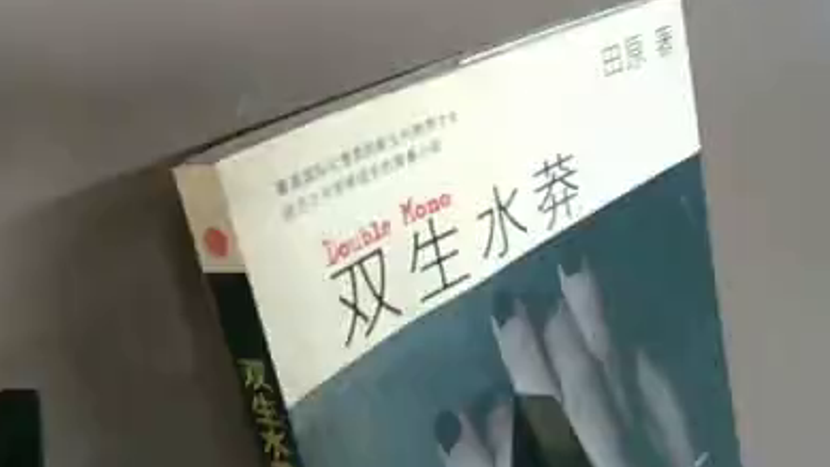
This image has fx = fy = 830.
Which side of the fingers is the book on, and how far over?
right: 4.2 cm
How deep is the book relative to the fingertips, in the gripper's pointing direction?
4.1 cm
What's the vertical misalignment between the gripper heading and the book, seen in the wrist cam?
up: 2.3 cm
